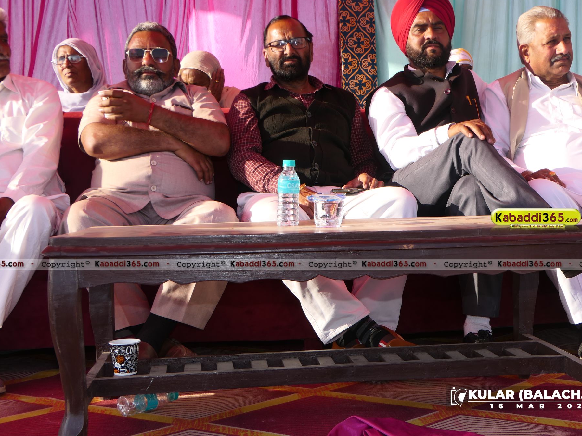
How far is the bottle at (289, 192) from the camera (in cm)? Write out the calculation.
Endpoints: (289, 159), (287, 225)
Physical size ~ 15.8 cm
Size in the image = sqrt((289 - 287)**2 + (225 - 159)**2) = 66 px
Focal length ~ 870 px
Distance from the camera = focal length * physical size / size in the image = 870 * 15.8 / 66 = 208.3 cm
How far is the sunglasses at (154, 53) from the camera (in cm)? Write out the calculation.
Endpoints: (126, 51), (170, 55)
Physical size ~ 15.2 cm
Size in the image = sqrt((170 - 126)**2 + (55 - 51)**2) = 44 px
Distance from the camera = focal length * physical size / size in the image = 870 * 15.2 / 44 = 300.5 cm
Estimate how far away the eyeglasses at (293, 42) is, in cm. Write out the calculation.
Endpoints: (265, 47), (311, 40)
Physical size ~ 15.9 cm
Size in the image = sqrt((311 - 265)**2 + (47 - 40)**2) = 47 px
Distance from the camera = focal length * physical size / size in the image = 870 * 15.9 / 47 = 294.3 cm
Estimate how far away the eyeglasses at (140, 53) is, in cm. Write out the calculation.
Endpoints: (125, 51), (170, 55)
Physical size ~ 15.3 cm
Size in the image = sqrt((170 - 125)**2 + (55 - 51)**2) = 45 px
Distance from the camera = focal length * physical size / size in the image = 870 * 15.3 / 45 = 295.8 cm
